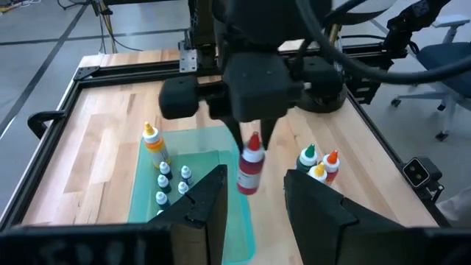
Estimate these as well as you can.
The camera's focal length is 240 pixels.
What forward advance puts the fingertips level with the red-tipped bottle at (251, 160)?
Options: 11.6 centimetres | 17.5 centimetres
17.5 centimetres
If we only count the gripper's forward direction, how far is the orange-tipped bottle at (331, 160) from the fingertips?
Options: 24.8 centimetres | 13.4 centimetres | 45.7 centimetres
24.8 centimetres
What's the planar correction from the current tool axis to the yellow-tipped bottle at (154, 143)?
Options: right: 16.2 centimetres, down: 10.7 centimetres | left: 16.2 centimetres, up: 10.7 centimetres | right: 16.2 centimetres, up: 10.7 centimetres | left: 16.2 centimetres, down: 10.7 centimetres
left: 16.2 centimetres, down: 10.7 centimetres
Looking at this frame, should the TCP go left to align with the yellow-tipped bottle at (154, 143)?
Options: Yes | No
Yes
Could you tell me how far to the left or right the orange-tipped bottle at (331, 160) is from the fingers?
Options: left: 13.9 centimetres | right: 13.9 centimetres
right: 13.9 centimetres
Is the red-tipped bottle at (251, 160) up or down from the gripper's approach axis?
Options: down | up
down
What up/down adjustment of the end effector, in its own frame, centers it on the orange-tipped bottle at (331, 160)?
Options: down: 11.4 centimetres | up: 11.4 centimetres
down: 11.4 centimetres
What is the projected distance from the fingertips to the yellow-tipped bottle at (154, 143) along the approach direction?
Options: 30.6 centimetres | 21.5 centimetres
30.6 centimetres
